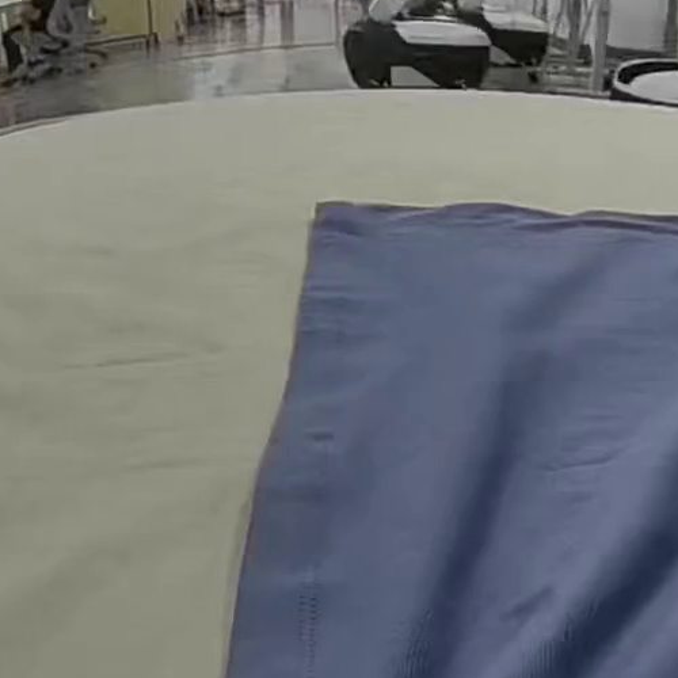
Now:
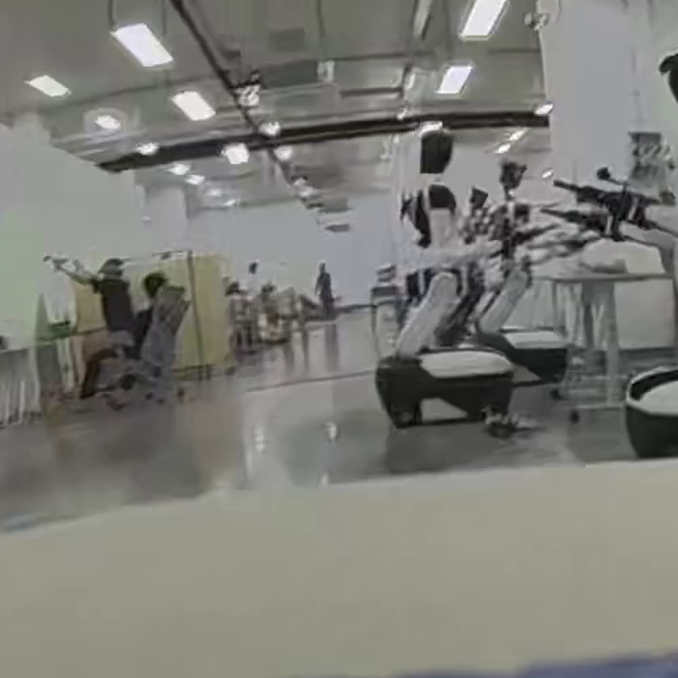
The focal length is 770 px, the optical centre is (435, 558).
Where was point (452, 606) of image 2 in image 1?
[489, 170]
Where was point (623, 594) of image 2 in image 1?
[665, 182]
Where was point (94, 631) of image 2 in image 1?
[91, 189]
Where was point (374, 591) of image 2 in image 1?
[402, 155]
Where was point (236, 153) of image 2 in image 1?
out of view
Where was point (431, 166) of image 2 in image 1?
out of view
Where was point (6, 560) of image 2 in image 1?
out of view
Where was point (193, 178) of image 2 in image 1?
out of view
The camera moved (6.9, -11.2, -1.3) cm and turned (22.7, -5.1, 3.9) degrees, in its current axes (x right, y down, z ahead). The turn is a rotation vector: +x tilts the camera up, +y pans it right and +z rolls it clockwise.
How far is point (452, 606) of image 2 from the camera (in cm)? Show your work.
In image 1: (489, 170)
Lens distortion: too large to triangulate
Depth ≈ 64.0 cm
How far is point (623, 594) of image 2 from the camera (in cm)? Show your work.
In image 1: (665, 182)
Lens distortion: too large to triangulate
Depth ≈ 62.9 cm
